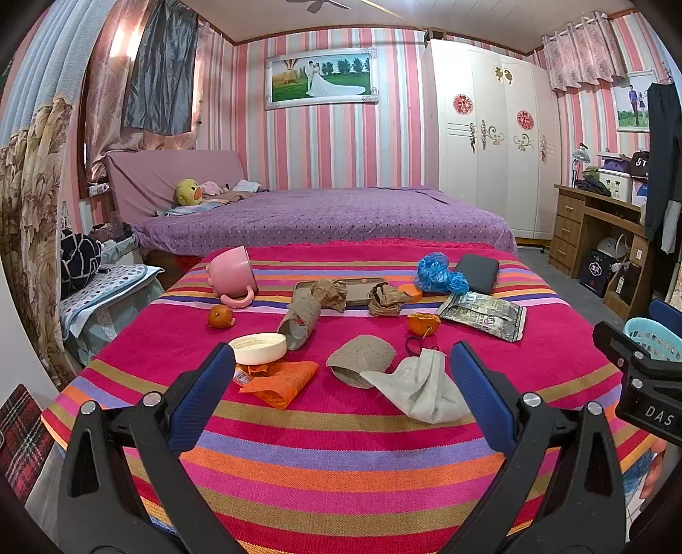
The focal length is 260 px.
The grey cloth mask at (422, 388) sits 19.0 cm from the camera.
In camera coordinates, the orange wrapper at (281, 382) has a depth of 20.1 cm.
The depth of the flattened cardboard tube at (362, 358) is 23.2 cm.
The depth gap between the cardboard roll at (301, 320) and the farther pink cup at (232, 273) is 9.7 cm.
Measured from the camera, the silver foil packet at (484, 315) is 31.3 cm away.
